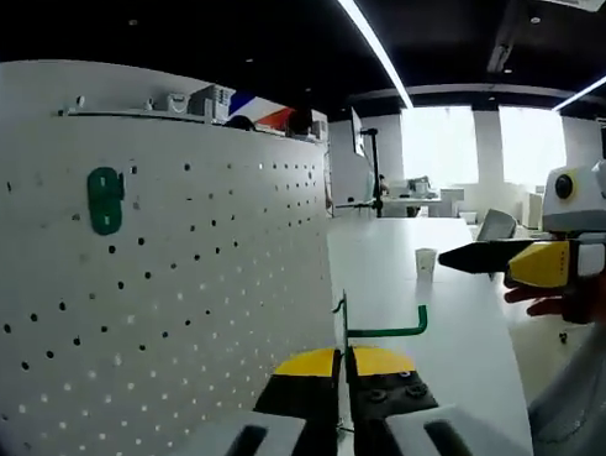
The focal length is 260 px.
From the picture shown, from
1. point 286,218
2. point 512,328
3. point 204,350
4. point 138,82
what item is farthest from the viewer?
point 138,82

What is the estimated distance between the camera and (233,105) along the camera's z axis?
357.5 cm

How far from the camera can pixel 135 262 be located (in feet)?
0.535

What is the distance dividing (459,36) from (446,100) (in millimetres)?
2283

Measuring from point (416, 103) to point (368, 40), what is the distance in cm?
312.6

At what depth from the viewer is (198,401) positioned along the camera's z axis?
7.83 inches

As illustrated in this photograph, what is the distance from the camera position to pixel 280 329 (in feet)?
1.081

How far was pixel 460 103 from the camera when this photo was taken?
14.092 ft

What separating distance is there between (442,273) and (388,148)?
5.053 meters

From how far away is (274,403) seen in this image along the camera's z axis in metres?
0.064

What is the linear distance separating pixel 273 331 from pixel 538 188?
6101 mm

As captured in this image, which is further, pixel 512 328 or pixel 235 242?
pixel 512 328

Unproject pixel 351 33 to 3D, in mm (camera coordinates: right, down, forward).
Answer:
(520, -2464, 2611)

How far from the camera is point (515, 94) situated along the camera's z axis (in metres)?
3.568

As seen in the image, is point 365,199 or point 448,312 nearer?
point 448,312

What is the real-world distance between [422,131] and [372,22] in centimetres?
302.4

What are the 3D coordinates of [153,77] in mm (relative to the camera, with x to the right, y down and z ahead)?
(-1746, -1647, 2223)

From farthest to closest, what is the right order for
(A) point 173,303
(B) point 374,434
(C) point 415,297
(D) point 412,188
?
1. (D) point 412,188
2. (C) point 415,297
3. (A) point 173,303
4. (B) point 374,434

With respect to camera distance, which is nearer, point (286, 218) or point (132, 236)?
point (132, 236)

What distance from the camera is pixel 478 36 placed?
2195 millimetres

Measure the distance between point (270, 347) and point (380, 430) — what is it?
285 millimetres

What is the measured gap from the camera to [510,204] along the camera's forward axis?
418.8 centimetres

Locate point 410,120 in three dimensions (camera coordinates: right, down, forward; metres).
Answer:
(2.243, -2.320, 4.916)
